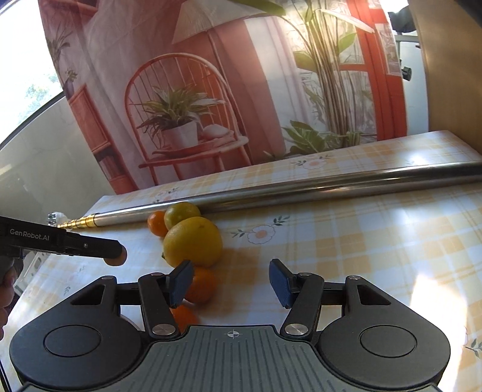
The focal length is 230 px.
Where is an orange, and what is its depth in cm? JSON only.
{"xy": [203, 286], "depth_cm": 18.9}
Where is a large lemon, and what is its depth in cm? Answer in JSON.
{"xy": [195, 240], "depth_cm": 20.7}
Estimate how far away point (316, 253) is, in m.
0.199
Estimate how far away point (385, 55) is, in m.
0.368
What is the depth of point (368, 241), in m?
0.181
